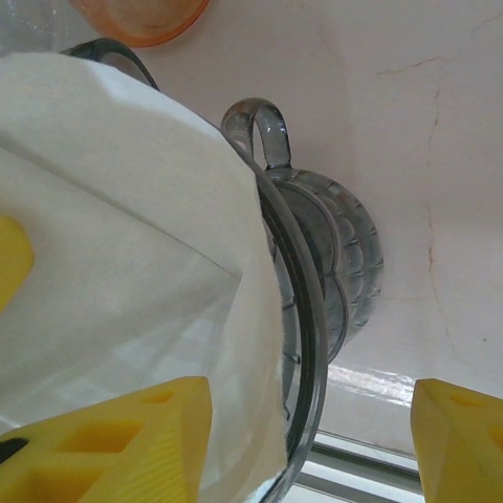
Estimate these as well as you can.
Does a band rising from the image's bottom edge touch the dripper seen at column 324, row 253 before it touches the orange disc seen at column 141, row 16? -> yes
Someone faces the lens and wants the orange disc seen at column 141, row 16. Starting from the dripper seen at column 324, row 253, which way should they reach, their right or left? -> right
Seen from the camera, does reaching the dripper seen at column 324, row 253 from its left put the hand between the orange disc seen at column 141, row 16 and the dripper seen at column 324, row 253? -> yes
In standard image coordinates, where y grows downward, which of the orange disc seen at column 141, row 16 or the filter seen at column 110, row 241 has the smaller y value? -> the orange disc
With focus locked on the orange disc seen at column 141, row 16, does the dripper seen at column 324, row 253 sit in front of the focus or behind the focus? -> in front of the focus
